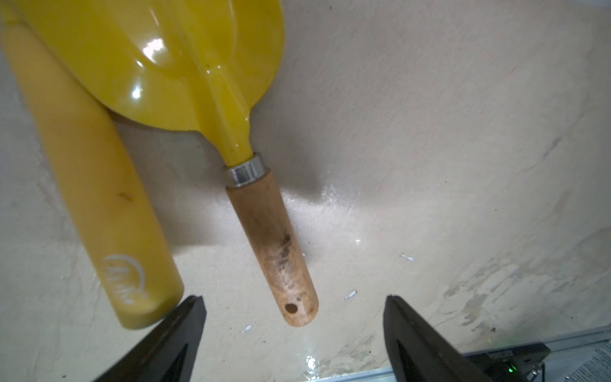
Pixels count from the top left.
The width across the wooden handle at <271, 244> works out to 2.0 centimeters.
Looking at the wooden handle at <271, 244> and the yellow handle at <99, 185>, the one further back is the wooden handle.
